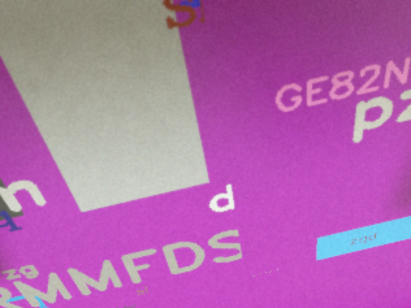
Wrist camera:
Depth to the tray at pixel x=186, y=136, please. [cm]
10.1 cm
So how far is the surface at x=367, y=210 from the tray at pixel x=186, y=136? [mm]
55 mm
